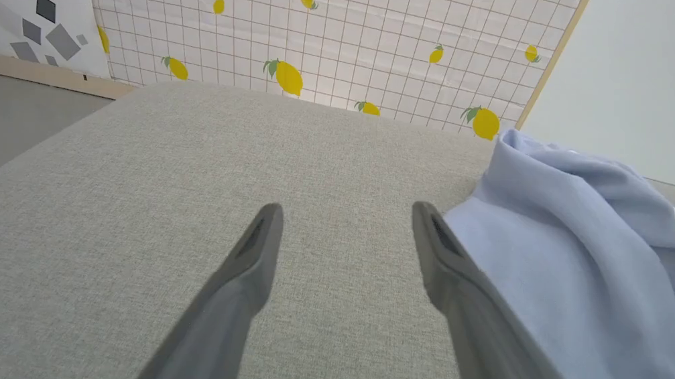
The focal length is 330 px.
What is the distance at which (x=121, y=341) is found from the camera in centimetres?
17.0

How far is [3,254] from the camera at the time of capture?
197mm

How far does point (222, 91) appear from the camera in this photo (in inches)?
17.53

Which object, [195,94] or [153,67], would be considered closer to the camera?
[195,94]

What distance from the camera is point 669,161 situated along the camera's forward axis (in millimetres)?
1126

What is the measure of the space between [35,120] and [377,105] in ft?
3.309

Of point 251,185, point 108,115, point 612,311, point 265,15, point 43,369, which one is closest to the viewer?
point 43,369

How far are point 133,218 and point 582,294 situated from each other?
1.013 feet

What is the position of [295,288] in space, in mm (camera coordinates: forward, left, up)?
(209, 27, -64)

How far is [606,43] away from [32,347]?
133.1 centimetres

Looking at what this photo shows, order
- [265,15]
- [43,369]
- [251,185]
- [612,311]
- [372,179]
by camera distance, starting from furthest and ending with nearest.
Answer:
[265,15], [372,179], [251,185], [612,311], [43,369]

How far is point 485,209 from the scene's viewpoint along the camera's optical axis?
0.262 meters

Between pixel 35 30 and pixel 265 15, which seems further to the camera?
pixel 35 30

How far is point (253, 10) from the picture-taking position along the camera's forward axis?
845mm

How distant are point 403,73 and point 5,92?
1254 millimetres

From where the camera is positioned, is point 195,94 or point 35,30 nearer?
point 195,94

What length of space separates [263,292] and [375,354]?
0.431 feet

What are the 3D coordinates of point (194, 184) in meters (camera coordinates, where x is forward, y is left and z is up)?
(0.271, 0.120, 0.005)

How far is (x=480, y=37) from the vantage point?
0.820 metres

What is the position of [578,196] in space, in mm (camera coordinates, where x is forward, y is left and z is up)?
(220, -164, -5)

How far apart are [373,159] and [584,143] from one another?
1.131 metres

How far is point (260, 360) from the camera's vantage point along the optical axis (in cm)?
17.4

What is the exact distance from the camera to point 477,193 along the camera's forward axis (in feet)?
0.967
